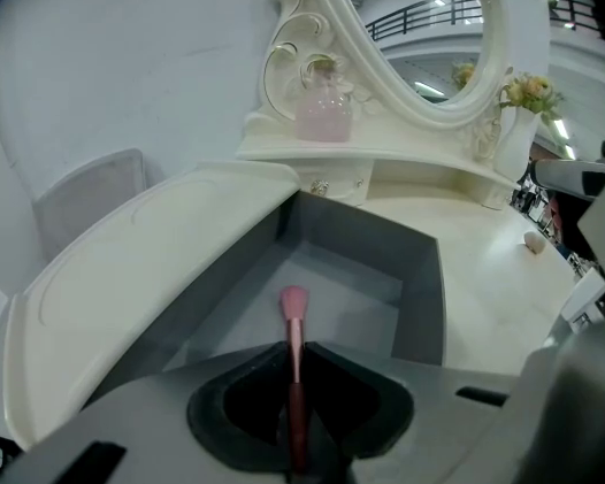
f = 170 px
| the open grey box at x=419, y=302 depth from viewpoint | 10.4 cm |
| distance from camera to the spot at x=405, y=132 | 30.5 cm |
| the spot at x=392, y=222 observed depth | 12.6 cm |
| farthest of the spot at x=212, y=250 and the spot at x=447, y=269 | the spot at x=447, y=269 |
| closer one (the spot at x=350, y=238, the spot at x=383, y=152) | the spot at x=350, y=238 |
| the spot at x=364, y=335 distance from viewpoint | 11.2 cm |
